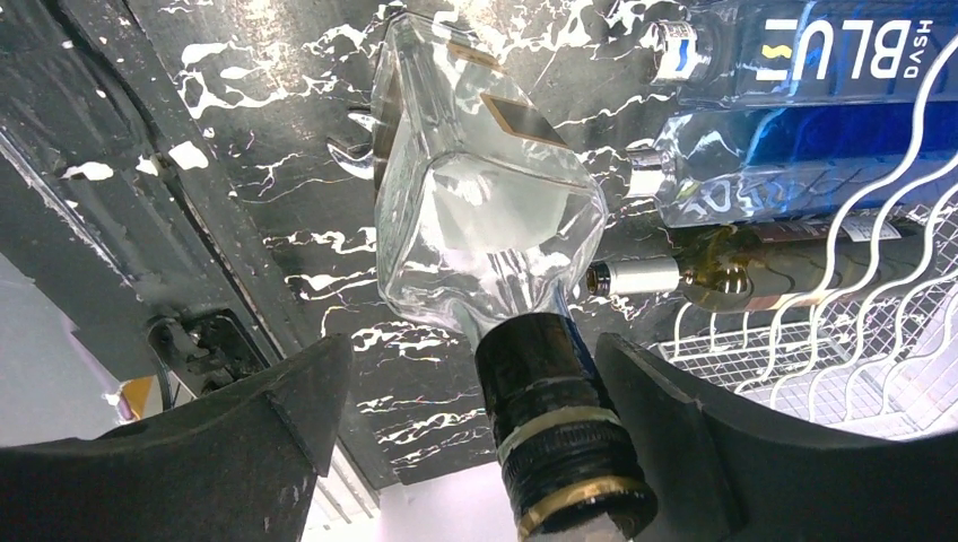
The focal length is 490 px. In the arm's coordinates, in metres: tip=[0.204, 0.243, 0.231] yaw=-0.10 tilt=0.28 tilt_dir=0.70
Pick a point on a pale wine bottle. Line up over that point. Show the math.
Pale wine bottle: at (723, 277)
Where the gripper would land: (406, 101)
Error right in the image ≈ 0.237 m
Error up in the image ≈ -0.137 m
Image right, in the arm's axes = (cos(yaw), sin(yaw)) = (cos(-0.10), sin(-0.10)) = (0.995, -0.100)
Image up, in the arm's axes = (-sin(yaw), cos(yaw)) = (0.100, 0.995)
Move = error right × image right + error up × image up = 0.237 × (0.995, -0.100) + (-0.137) × (0.100, 0.995) = (0.222, -0.160) m
New position = tip + move = (0.204, 0.243) + (0.222, -0.160) = (0.426, 0.083) m
Distance to move = √(0.222² + (-0.160)²) = 0.274 m
Lined up already (within 0.02 m)? 0.274 ≥ 0.02, so no
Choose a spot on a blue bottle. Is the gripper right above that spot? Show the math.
Blue bottle: at (813, 124)
Where the gripper would land: (406, 101)
Error right in the image ≈ 0.249 m
Error up in the image ≈ -0.007 m
Image right, in the arm's axes = (cos(yaw), sin(yaw)) = (cos(-0.10), sin(-0.10)) = (0.995, -0.100)
Image up, in the arm's axes = (-sin(yaw), cos(yaw)) = (0.100, 0.995)
Move = error right × image right + error up × image up = 0.249 × (0.995, -0.100) + (-0.007) × (0.100, 0.995) = (0.247, -0.032) m
New position = tip + move = (0.204, 0.243) + (0.247, -0.032) = (0.451, 0.211) m
Distance to move = √(0.247² + (-0.032)²) = 0.249 m
Lined up (within 0.02 m)? 0.249 ≥ 0.02, so no
